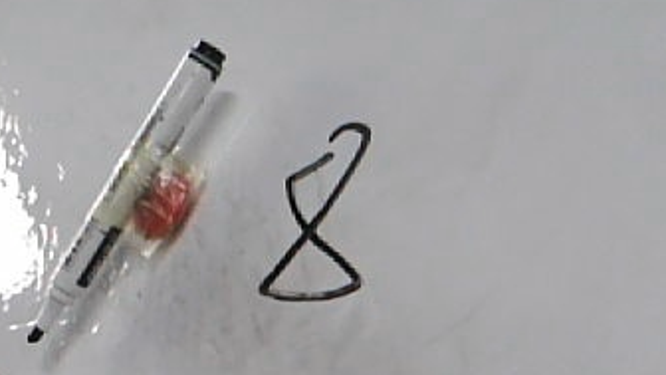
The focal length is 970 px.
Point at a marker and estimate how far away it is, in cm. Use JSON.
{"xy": [157, 135], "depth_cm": 38.2}
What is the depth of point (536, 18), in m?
0.31
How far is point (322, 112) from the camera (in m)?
0.36
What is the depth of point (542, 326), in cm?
26.7
